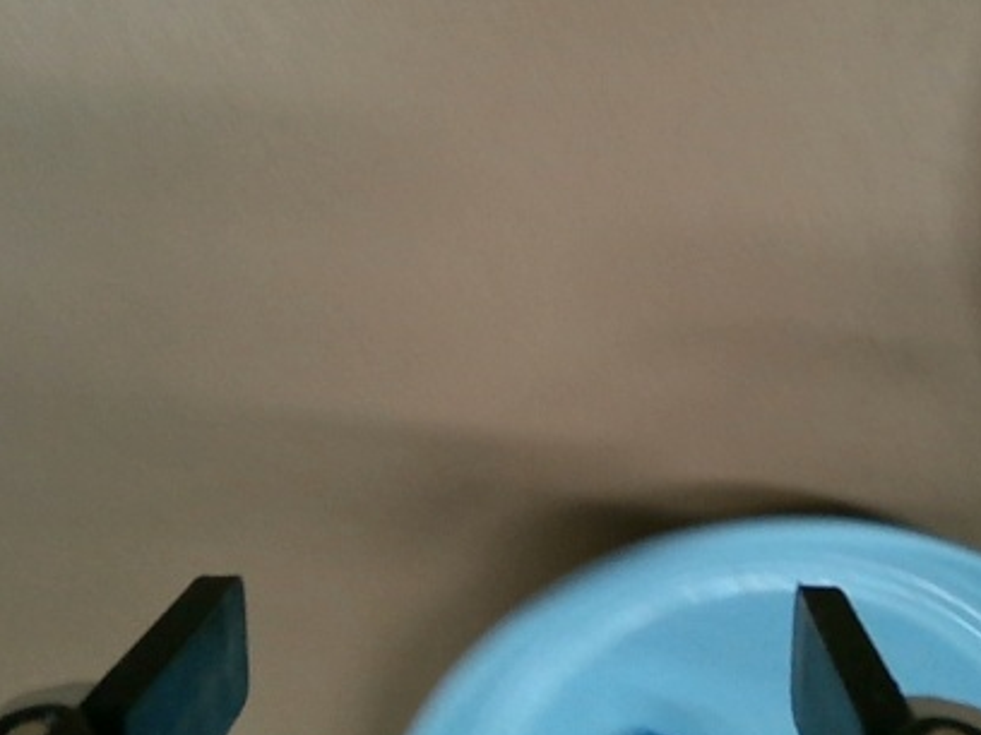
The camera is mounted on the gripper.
(1) For a straight-on approach to the blue plate at pixel (638,680), what lateral and vertical repositioning does the gripper need first? (Unit: mm)
Solution: Right by 25 mm / down by 42 mm
(2) How much farther forward along the tool axis is the blue plate at pixel (638,680) than the fingertips? (Unit: mm)
Solution: Around 60 mm
